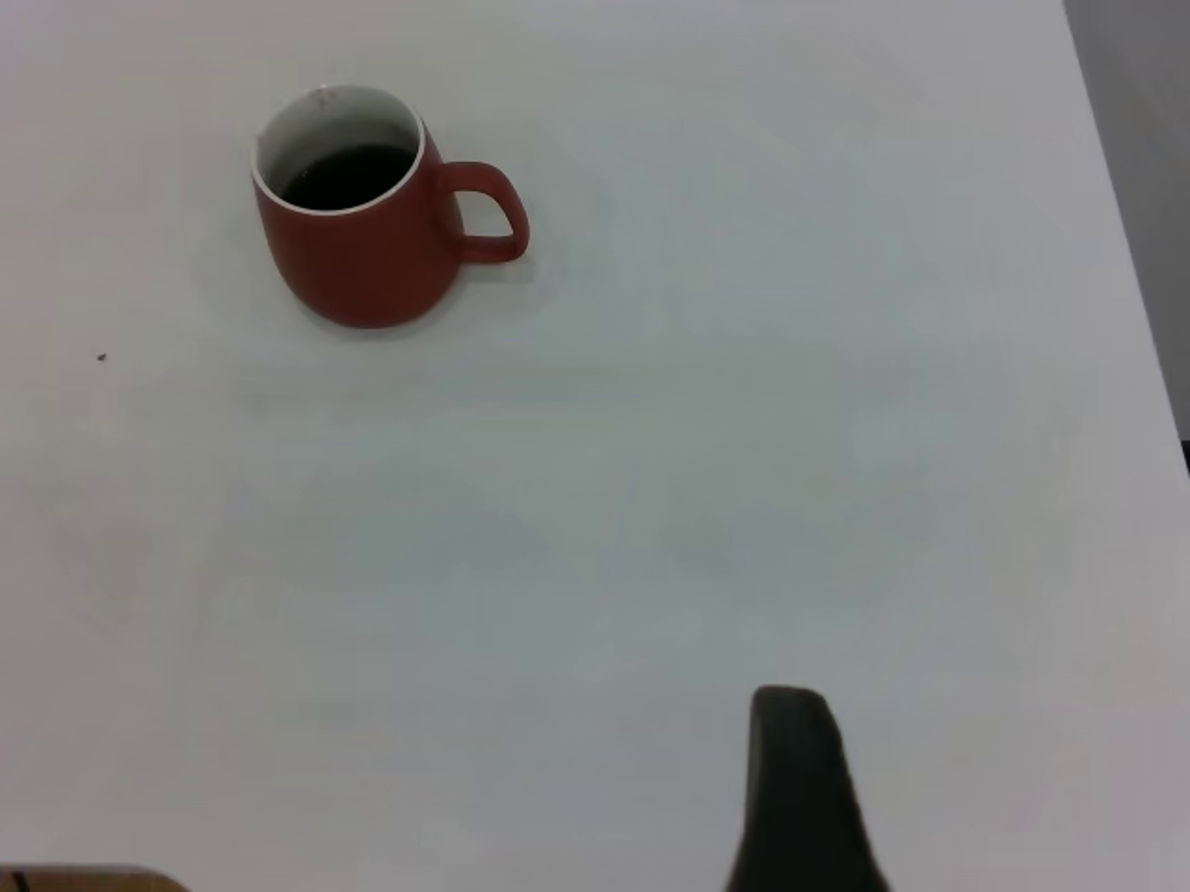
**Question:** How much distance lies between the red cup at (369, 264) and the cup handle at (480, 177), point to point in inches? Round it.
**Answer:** about 3 inches

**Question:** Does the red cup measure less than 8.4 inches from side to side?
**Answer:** yes

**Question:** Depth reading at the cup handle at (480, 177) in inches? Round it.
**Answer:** about 22 inches

